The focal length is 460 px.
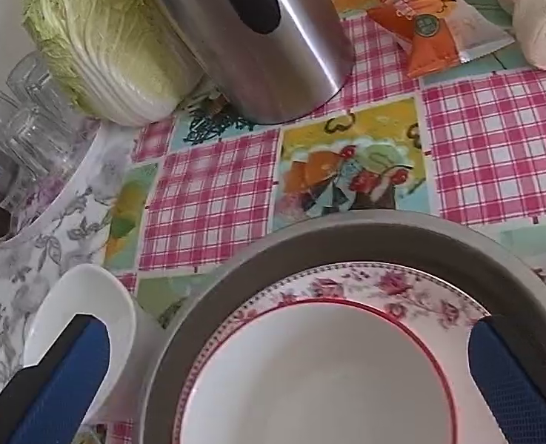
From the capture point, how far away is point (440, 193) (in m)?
0.285

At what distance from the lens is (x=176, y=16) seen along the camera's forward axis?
0.313 metres

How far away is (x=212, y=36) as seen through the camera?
319mm

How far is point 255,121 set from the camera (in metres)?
0.394

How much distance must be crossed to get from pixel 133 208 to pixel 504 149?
1.045 ft

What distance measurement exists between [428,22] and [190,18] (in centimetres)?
18.0

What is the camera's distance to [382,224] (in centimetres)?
22.6

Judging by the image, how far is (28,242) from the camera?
479 millimetres

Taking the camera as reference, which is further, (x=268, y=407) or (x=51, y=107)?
(x=51, y=107)

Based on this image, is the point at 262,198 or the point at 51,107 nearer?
the point at 262,198

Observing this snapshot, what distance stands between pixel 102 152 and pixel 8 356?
0.826 ft

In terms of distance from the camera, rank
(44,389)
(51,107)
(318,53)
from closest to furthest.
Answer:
(44,389)
(318,53)
(51,107)

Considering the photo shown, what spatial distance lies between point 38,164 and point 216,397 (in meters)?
0.380

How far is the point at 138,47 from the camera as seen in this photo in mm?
364

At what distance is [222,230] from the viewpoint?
35.0 centimetres

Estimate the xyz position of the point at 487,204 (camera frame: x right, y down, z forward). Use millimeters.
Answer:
(136, -9, 265)

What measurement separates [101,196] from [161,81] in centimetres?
13.9

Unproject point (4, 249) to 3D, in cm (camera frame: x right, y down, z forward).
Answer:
(-33.8, 3.9, 50.0)

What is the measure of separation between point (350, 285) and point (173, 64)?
11.04 inches

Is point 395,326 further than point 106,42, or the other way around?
point 106,42

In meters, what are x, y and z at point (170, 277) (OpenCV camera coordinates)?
(-0.082, 0.045, 0.356)

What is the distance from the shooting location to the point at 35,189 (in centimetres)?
52.4

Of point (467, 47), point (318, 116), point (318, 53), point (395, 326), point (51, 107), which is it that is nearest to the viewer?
point (395, 326)
